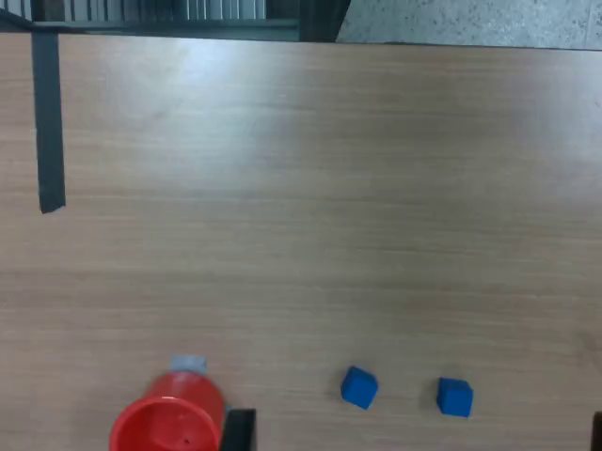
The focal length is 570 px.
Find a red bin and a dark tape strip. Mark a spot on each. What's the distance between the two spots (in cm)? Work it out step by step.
Red bin: at (170, 423), depth ≈ 55.2 cm
Dark tape strip: at (46, 122), depth ≈ 51.3 cm
Offset in the image plane ≈ 29.7 cm
Depth offset = 55.2 - 51.3 = 3.9 cm
Total distance = √(offset in the image plane² + depth offset²) = √(29.7² + 3.9²) = 30.0 cm
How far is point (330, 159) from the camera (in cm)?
51.8
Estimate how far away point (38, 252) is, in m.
0.531
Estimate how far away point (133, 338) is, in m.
0.545
